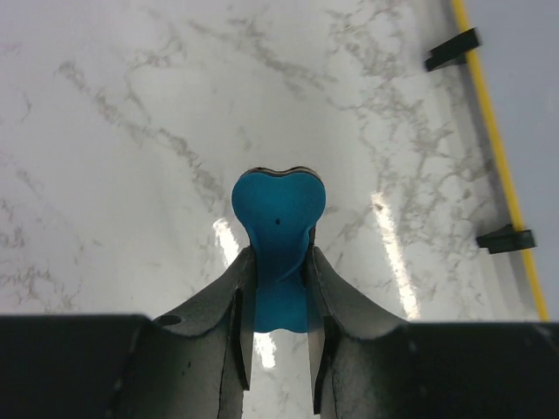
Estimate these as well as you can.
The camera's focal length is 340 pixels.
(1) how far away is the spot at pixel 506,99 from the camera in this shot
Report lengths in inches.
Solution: 9.4in.
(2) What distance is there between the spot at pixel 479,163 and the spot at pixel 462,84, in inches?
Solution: 2.5in.
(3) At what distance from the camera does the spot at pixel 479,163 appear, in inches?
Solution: 10.8in.
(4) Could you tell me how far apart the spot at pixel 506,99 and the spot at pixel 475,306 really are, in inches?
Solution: 6.5in.
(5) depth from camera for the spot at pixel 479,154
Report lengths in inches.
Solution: 10.8in.
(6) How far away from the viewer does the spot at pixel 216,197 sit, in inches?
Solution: 10.4in.
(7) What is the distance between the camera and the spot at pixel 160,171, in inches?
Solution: 10.2in.
